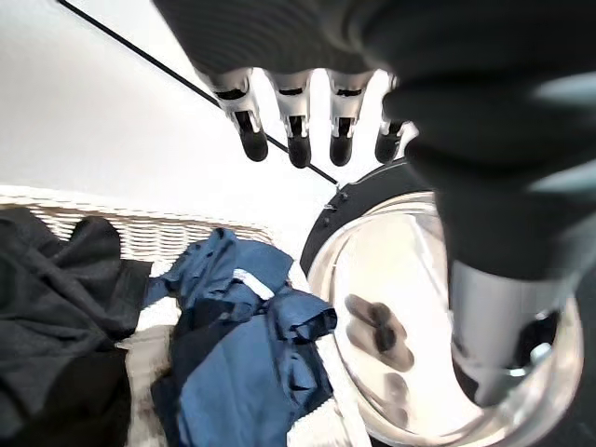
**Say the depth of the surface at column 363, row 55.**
0.062 metres.

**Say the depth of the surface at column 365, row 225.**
0.421 metres.

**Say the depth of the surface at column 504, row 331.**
0.081 metres.

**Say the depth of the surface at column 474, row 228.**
0.066 metres.

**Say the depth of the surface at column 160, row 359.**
0.270 metres.

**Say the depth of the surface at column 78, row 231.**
0.254 metres.

